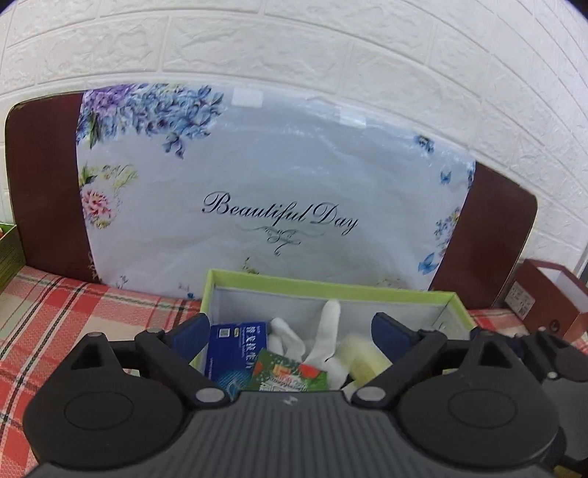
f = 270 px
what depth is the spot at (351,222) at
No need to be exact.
Approx. 30 cm
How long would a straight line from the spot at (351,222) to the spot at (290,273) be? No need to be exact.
Approx. 9 cm
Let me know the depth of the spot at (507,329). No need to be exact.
Approx. 36 cm
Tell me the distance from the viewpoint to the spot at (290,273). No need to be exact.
Approx. 33 cm
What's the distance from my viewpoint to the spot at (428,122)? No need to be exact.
Approx. 27 cm
